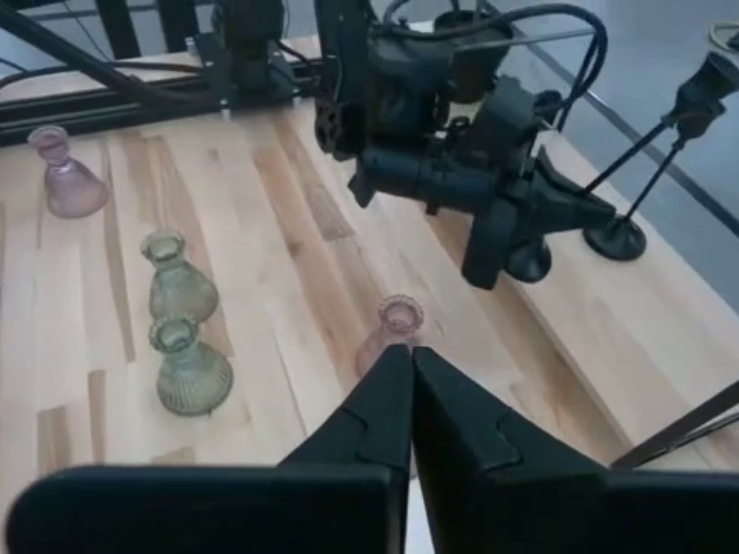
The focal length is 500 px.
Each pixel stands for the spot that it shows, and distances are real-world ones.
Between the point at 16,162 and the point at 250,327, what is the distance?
0.412m

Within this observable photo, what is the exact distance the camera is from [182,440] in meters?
0.433

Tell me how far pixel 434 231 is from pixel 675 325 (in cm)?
27.5

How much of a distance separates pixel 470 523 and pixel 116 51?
1.760 metres

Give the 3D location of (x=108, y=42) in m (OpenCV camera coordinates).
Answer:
(-0.776, -0.697, 1.460)

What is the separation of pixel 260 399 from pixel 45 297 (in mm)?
260

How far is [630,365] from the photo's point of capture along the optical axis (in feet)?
1.525

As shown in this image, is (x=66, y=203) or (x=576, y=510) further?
(x=66, y=203)

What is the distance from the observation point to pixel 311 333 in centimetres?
51.3

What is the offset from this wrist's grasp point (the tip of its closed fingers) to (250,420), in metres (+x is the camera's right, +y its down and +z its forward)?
(-0.118, 0.112, 0.341)

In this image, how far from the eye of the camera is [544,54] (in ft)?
9.132

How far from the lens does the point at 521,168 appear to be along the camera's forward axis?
38.0cm

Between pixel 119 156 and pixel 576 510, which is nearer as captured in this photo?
pixel 576 510

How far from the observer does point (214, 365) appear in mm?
457

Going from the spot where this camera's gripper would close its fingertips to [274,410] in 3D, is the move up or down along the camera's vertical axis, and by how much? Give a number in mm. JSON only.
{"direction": "down", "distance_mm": 104}

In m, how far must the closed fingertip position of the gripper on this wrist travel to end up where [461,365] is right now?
0.409

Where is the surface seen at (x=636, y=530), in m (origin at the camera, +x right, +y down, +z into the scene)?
(0.019, 0.018, 0.035)

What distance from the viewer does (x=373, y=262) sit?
1.898ft

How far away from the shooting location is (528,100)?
36.7 cm

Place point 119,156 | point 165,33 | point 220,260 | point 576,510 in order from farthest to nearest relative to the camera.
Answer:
point 165,33
point 119,156
point 220,260
point 576,510

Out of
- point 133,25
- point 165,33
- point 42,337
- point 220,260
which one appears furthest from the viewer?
point 133,25

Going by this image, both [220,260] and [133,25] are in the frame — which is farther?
[133,25]

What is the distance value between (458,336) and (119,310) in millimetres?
353

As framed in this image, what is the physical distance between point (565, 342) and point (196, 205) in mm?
450

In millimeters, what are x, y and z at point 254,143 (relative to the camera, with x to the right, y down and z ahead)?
(-161, -187, 698)

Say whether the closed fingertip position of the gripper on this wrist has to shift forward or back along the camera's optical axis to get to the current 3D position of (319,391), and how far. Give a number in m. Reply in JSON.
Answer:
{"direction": "forward", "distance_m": 0.364}

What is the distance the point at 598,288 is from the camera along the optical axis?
51.9 cm
